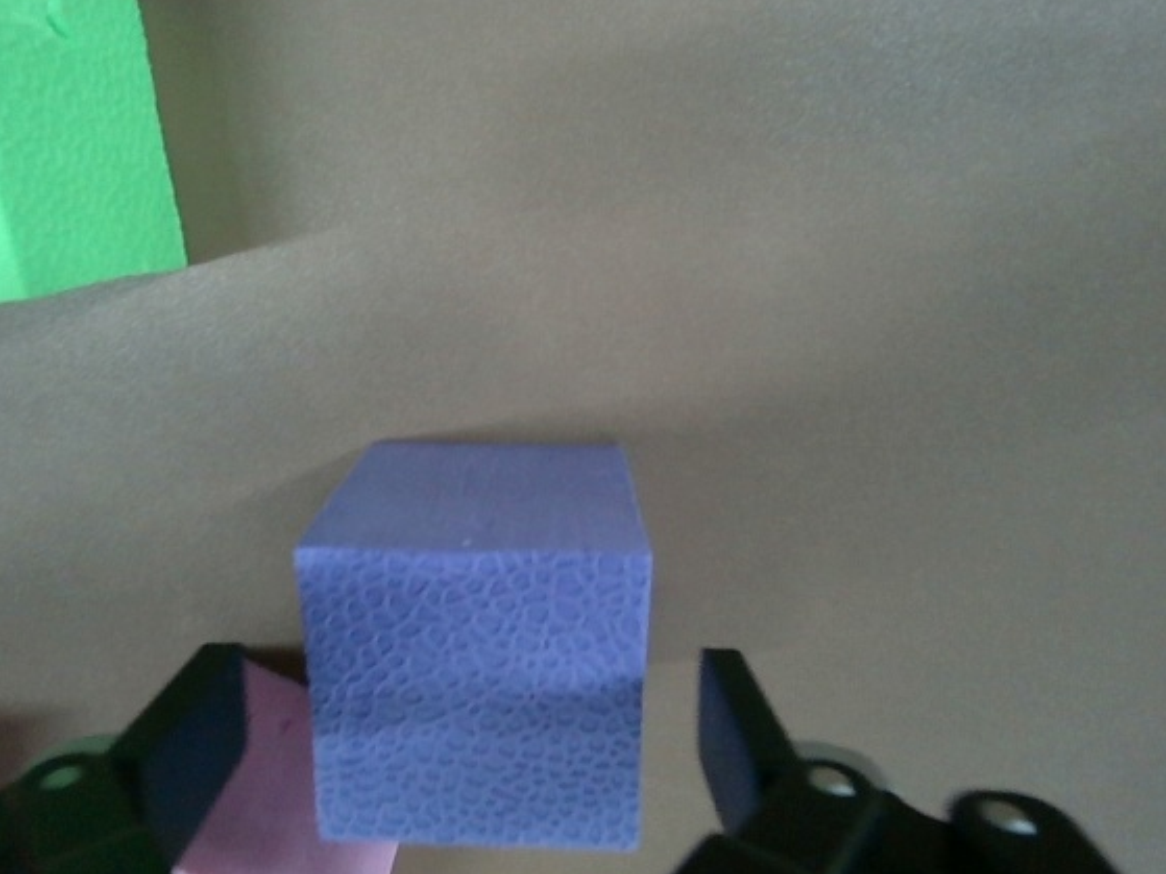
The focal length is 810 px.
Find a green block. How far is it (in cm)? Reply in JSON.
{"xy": [7, 163], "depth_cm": 12.6}
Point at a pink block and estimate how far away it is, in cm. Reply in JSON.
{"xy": [257, 835], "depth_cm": 16.4}
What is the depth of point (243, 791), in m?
0.17
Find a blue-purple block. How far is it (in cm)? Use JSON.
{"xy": [476, 574], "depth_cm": 13.4}
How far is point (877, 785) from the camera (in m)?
0.11
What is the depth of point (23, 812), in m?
0.10
